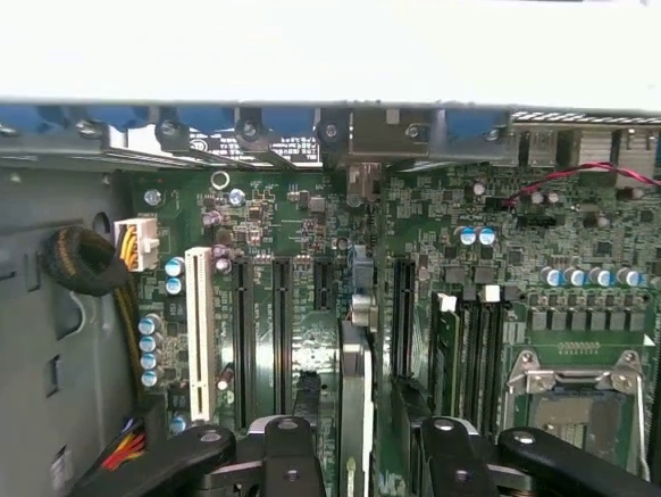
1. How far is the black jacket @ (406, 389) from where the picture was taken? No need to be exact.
The camera can't see the black jacket from here.
2. Determine whether the surface at (227, 130) or the surface at (195, 100) is closer to the camera.
The surface at (195, 100).
3. Check whether the distance from the camera to the surface at (90, 220) is below 50 cm. (Y/N)
Y.
4. Based on this photo, what's the distance between the motherboard @ (304, 267) and the surface at (407, 325)? No need to be exact.
6 cm.
